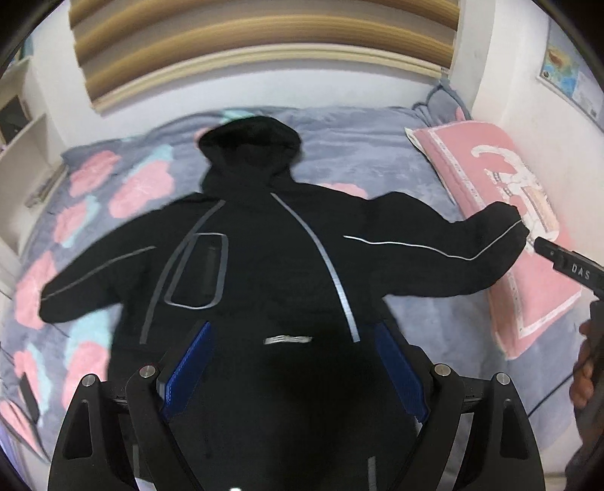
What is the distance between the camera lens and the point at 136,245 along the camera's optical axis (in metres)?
0.39

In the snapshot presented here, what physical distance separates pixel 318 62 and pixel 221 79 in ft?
1.09

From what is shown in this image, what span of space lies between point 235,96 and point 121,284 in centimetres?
70.6

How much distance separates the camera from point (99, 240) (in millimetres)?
385

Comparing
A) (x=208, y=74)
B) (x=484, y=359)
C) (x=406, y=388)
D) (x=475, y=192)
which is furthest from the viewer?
(x=208, y=74)

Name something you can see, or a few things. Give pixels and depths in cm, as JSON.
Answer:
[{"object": "jacket", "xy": [264, 287], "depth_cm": 37.8}]

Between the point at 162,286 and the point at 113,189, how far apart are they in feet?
1.53

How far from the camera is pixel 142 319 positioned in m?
0.33

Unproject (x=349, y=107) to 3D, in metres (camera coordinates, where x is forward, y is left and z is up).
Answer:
(0.686, -0.177, 0.522)

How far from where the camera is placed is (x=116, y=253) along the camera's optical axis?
37.7 cm

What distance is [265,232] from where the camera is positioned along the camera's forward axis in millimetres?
433

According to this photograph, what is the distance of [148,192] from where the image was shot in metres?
0.53

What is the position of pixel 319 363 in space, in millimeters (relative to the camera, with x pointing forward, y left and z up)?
(321, -31, -161)

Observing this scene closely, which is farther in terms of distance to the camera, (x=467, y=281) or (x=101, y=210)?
(x=101, y=210)

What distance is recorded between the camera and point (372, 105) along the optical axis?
2.340ft

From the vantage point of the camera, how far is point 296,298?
14.67 inches

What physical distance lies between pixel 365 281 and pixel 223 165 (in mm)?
408
